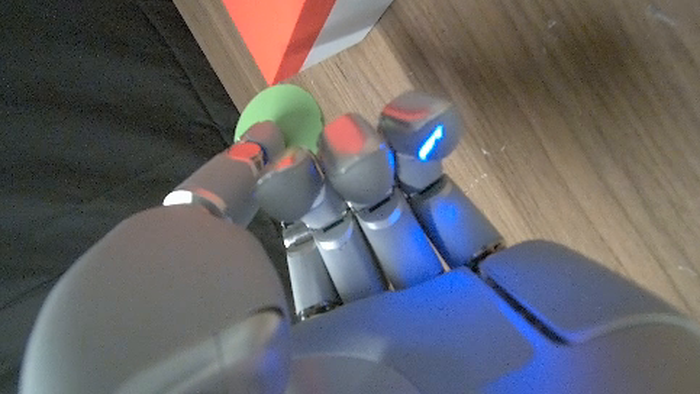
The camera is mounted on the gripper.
Q: hey which is further back, the point at (319, 290) or the point at (284, 70)
A: the point at (284, 70)
Q: hey which is further back, the point at (632, 26) or the point at (161, 57)
A: the point at (161, 57)
Q: hey which is further back, the point at (467, 375) or the point at (677, 34)
A: the point at (677, 34)
Q: is the point at (52, 68) further away than 40 cm from cam
Reply YES or NO.
A: YES
Q: I need the actual distance from the point at (467, 375) to the point at (632, 26), not the on-screen one. No need to be exact.
A: 13 cm
